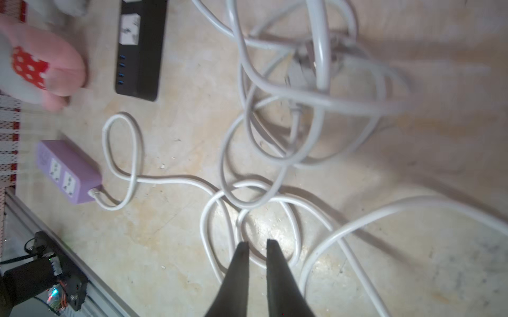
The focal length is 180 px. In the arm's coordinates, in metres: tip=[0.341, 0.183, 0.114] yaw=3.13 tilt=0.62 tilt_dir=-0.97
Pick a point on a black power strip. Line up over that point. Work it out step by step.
Black power strip: at (143, 13)
Spot straight below the gripper: (292, 210)
Offset right in the image ≈ -0.180 m
Offset up in the image ≈ 0.220 m
Image right, in the arm's axes = (cos(yaw), sin(yaw)) = (cos(3.13), sin(3.13)) = (-1.000, 0.012)
Image up, in the arm's axes = (-sin(yaw), cos(yaw)) = (-0.012, -1.000)
Move = offset right × image right + offset up × image up = -0.180 × (-1.000, 0.012) + 0.220 × (-0.012, -1.000) = (0.177, -0.222) m
New position = tip + move = (0.341, 0.183) + (0.177, -0.222) = (0.518, -0.039) m
Length of the move = √(0.177² + (-0.222)²) = 0.284 m
Lined up before moving (within 0.02 m)? 0.284 ≥ 0.02, so no
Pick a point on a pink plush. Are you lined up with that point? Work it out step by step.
Pink plush: at (45, 45)
Spot straight below the gripper: (292, 210)
Offset right in the image ≈ -0.369 m
Offset up in the image ≈ 0.212 m
Image right, in the arm's axes = (cos(yaw), sin(yaw)) = (cos(3.13), sin(3.13)) = (-1.000, 0.012)
Image up, in the arm's axes = (-sin(yaw), cos(yaw)) = (-0.012, -1.000)
Move = offset right × image right + offset up × image up = -0.369 × (-1.000, 0.012) + 0.212 × (-0.012, -1.000) = (0.366, -0.216) m
New position = tip + move = (0.341, 0.183) + (0.366, -0.216) = (0.707, -0.033) m
Length of the move = √(0.366² + (-0.216)²) = 0.425 m
Lined up (within 0.02 m)? 0.425 ≥ 0.02, so no
